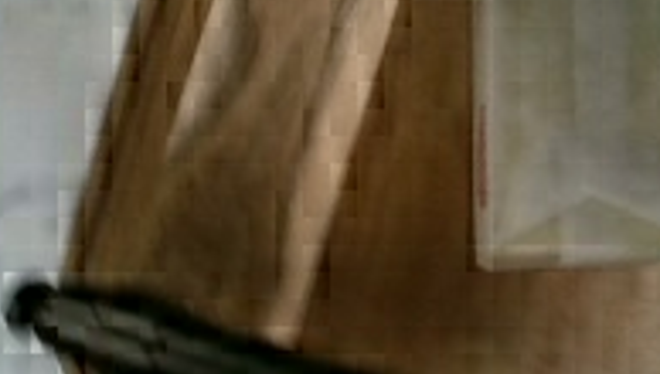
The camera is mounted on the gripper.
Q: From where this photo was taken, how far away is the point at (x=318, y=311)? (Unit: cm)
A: roughly 35.2 cm
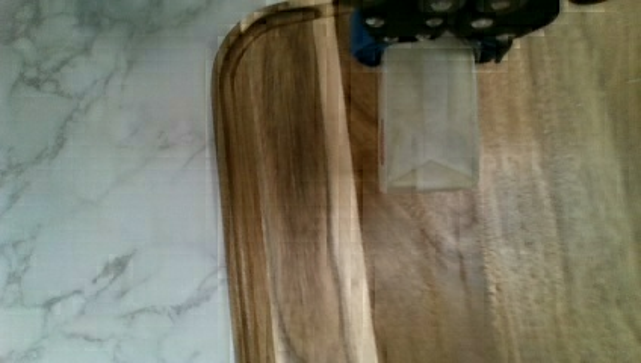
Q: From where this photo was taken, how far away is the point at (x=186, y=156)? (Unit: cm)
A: roughly 33.4 cm
